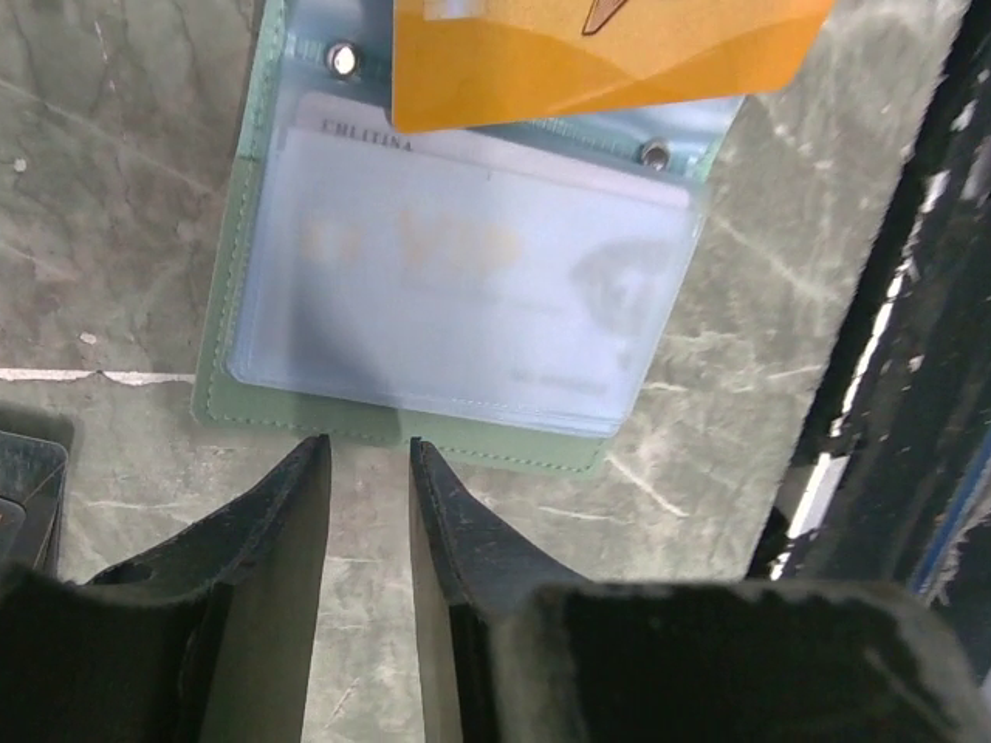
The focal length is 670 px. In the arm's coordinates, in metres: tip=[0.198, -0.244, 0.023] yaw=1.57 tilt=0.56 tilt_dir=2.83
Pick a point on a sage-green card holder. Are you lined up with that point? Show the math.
Sage-green card holder: at (268, 387)
Spot straight below the gripper: (359, 425)
Error right in the picture ≈ -0.022 m
Error up in the picture ≈ 0.013 m
Picture right, in the arm's axes = (cos(yaw), sin(yaw)) = (cos(1.57), sin(1.57)) = (0.001, 1.000)
Picture up, in the arm's axes = (-sin(yaw), cos(yaw)) = (-1.000, 0.001)
Move = error right × picture right + error up × picture up = -0.022 × (0.001, 1.000) + 0.013 × (-1.000, 0.001) = (-0.013, -0.022) m
Goal = tip + move = (0.198, -0.244) + (-0.013, -0.022) = (0.185, -0.266) m
Length of the move = √((-0.013)² + (-0.022)²) = 0.026 m
Lined up (within 0.02 m)? 0.026 ≥ 0.02, so no
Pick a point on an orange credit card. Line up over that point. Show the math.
Orange credit card: at (500, 61)
Spot straight below the gripper: (359, 425)
Error right in the picture ≈ 0.023 m
Error up in the picture ≈ 0.080 m
Picture right, in the arm's axes = (cos(yaw), sin(yaw)) = (cos(1.57), sin(1.57)) = (0.001, 1.000)
Picture up, in the arm's axes = (-sin(yaw), cos(yaw)) = (-1.000, 0.001)
Move = error right × picture right + error up × picture up = 0.023 × (0.001, 1.000) + 0.080 × (-1.000, 0.001) = (-0.080, 0.023) m
Goal = tip + move = (0.198, -0.244) + (-0.080, 0.023) = (0.118, -0.221) m
Length of the move = √((-0.080)² + 0.023²) = 0.083 m
Lined up before the move (within 0.02 m)? 0.083 ≥ 0.02, so no
